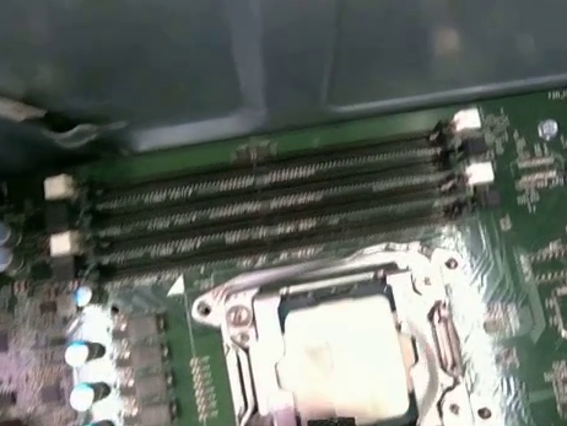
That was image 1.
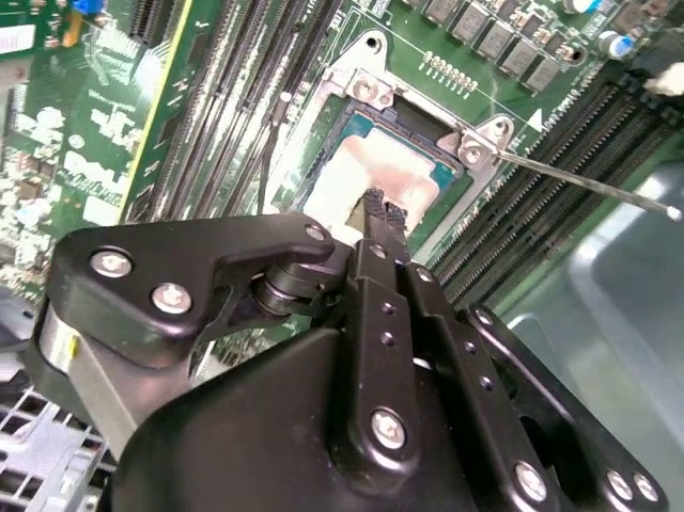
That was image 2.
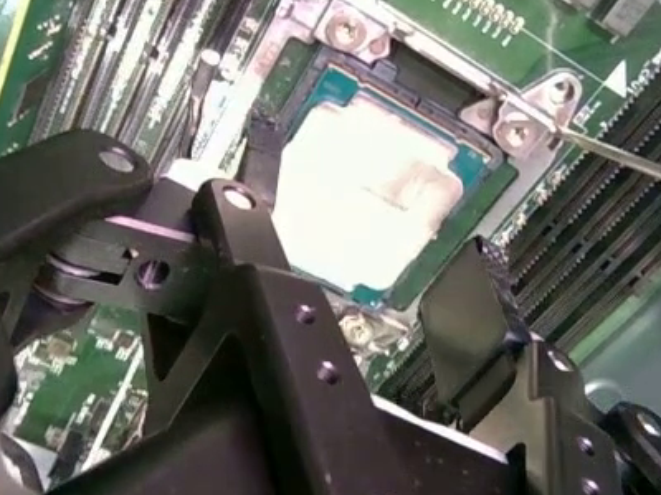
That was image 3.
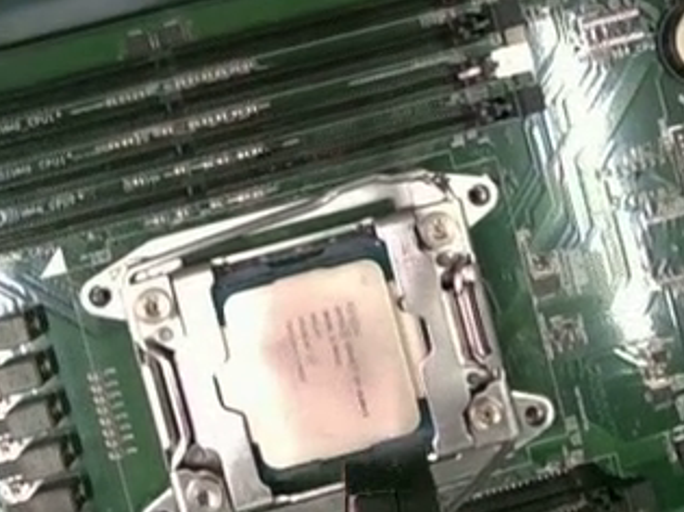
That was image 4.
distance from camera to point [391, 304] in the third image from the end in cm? 9.5
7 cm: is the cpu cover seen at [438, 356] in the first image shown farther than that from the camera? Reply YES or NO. YES
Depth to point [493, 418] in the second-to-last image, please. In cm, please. 11.1
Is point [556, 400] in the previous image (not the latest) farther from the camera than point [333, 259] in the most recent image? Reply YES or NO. NO
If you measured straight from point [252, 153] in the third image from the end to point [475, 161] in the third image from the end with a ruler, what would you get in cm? 8.4
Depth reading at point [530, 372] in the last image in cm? 21.7
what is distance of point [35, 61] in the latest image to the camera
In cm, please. 20.1
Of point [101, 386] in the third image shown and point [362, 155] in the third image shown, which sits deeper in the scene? point [101, 386] in the third image shown
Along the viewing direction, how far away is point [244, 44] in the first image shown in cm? 14.0
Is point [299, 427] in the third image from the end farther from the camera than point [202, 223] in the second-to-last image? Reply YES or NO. NO
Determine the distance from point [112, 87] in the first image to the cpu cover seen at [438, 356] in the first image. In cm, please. 14.1
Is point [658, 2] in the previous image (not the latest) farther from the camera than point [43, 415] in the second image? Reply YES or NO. NO
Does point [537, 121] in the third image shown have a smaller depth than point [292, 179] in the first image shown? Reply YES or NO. YES
